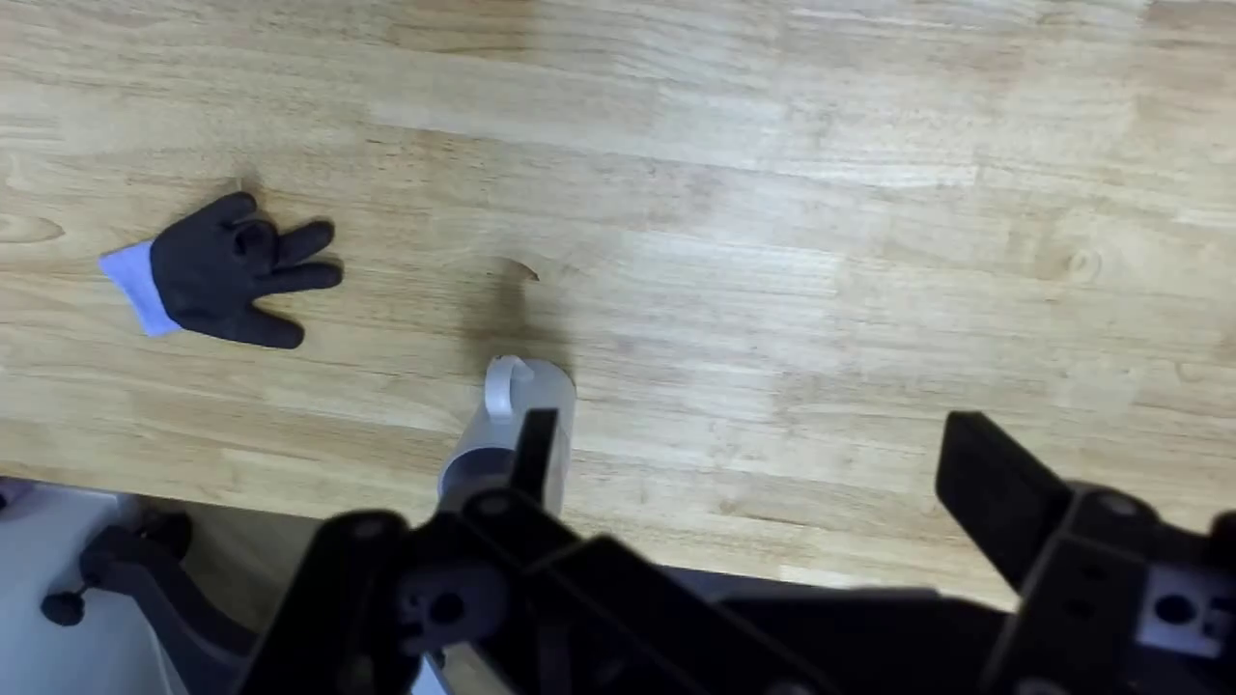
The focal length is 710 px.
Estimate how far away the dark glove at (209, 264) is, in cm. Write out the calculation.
Physical size ≈ 18.5 cm
Endpoints: (110, 254), (341, 278)
Size in the image = √((341 - 110)² + (278 - 254)²) = 232 px
Distance = focal length · physical size / size in the image = 710 · 18.5 / 232 = 56.6 cm
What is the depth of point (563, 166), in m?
0.490
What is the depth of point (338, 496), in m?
0.656
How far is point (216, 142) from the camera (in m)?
0.503
